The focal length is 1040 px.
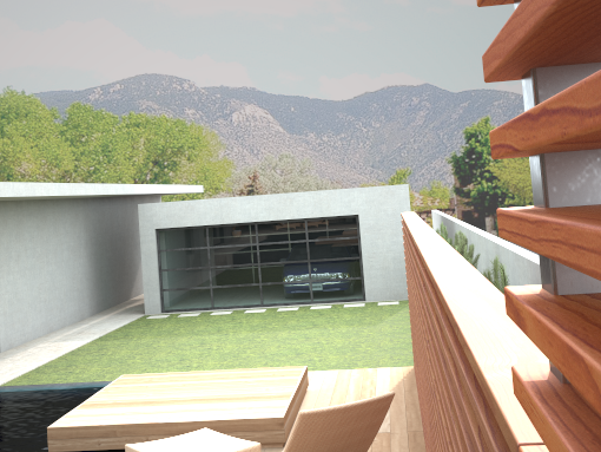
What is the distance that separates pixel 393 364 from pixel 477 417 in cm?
1454

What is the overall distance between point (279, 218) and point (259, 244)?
84 cm

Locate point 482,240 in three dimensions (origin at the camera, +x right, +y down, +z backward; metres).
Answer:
(3.10, 0.22, -18.24)

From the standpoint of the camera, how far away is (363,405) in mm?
6222

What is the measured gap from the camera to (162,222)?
26283 mm

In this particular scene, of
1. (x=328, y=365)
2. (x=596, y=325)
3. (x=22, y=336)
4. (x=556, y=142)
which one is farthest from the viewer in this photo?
(x=22, y=336)

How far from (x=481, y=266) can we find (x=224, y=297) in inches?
356

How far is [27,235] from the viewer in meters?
22.4

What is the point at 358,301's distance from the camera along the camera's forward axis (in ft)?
85.5

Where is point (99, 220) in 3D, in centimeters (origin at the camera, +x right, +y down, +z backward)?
(-546, -16, -2815)

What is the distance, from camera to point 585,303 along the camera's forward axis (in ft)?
3.19

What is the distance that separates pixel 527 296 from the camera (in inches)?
41.8

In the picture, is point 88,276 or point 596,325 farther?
point 88,276

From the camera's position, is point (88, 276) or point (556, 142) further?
point (88, 276)

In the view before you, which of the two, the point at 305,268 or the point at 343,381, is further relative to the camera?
the point at 305,268

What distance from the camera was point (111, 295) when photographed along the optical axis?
2892 centimetres

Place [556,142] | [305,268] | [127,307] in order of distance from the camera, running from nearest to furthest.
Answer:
[556,142] → [305,268] → [127,307]

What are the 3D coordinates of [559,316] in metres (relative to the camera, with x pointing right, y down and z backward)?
(0.21, 0.07, -0.90)

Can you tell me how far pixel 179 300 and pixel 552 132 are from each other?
26.0m

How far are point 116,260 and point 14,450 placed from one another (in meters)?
20.6

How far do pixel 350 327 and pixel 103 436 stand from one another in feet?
41.3

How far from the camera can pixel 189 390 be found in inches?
401

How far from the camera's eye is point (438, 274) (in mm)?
3437
